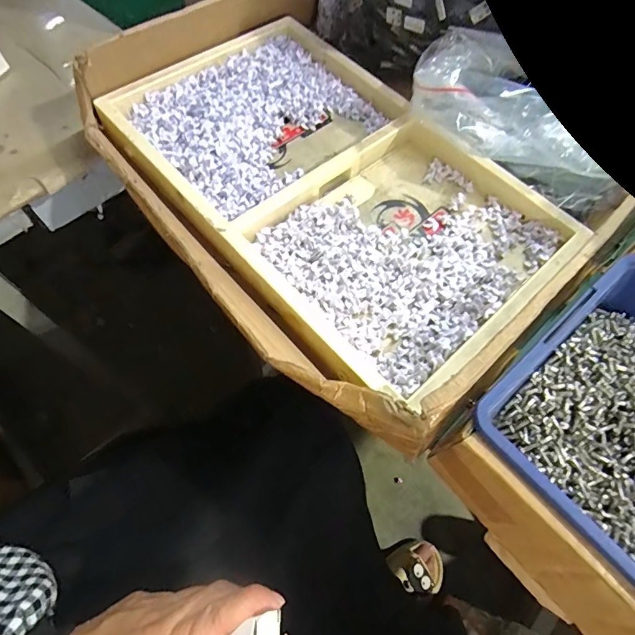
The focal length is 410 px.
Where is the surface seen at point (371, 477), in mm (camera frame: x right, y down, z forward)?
(124, 369, 935)

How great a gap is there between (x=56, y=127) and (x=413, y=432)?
1.206 ft

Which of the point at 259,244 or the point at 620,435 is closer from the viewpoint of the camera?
the point at 620,435

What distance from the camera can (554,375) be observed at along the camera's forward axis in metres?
0.208

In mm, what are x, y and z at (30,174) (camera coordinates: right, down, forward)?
(-221, -110, 312)

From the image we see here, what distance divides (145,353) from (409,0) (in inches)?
38.51

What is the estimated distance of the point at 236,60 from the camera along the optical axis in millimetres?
342

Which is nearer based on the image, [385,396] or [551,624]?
[385,396]

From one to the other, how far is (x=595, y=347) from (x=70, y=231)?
1.283m

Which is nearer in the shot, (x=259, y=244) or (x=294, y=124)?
(x=259, y=244)

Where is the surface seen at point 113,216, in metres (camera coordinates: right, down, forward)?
(-0.578, -0.287, 1.152)

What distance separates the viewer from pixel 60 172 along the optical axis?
0.312m

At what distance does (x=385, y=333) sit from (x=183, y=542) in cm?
25.0

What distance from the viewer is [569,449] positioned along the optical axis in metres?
0.200

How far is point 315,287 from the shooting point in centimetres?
26.0

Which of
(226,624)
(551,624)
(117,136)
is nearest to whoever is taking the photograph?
(226,624)

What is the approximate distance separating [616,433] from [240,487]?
300 mm

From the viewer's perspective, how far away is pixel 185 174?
0.964ft

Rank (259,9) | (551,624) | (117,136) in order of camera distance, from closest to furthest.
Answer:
1. (117,136)
2. (259,9)
3. (551,624)

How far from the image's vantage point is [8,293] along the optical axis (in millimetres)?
431

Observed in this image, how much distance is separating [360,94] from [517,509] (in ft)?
1.070

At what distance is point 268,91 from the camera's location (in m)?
0.328

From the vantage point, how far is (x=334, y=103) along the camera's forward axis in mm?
345
